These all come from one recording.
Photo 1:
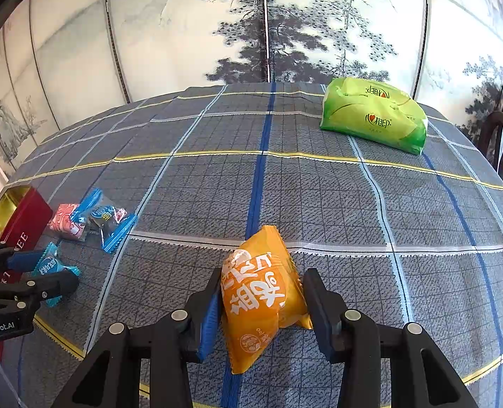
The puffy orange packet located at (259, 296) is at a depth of 0.09m.
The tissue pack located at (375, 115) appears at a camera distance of 0.20m.
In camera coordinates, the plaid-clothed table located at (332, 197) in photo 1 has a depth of 0.17m.
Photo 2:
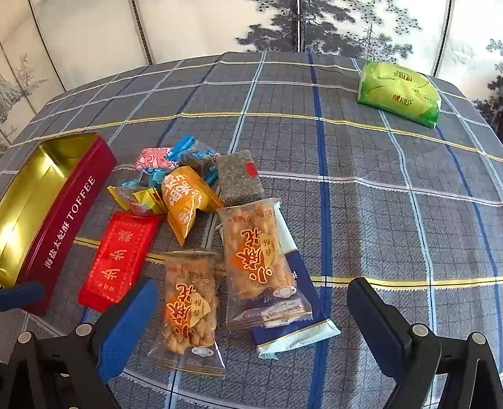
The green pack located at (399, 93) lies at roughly 0.28m from the camera.
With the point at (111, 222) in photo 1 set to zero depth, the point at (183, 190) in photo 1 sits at 0.03m.
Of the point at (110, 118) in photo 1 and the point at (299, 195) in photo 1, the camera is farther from the point at (110, 118) in photo 1.
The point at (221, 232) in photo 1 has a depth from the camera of 0.15m.
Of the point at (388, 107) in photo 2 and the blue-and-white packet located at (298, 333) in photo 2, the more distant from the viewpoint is the point at (388, 107) in photo 2.
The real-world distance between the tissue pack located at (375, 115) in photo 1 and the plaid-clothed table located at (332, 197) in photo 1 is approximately 0.12m.
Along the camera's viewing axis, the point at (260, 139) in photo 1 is 0.24m out.
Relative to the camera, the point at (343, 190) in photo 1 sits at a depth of 0.17m.
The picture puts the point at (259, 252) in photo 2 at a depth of 0.16m.
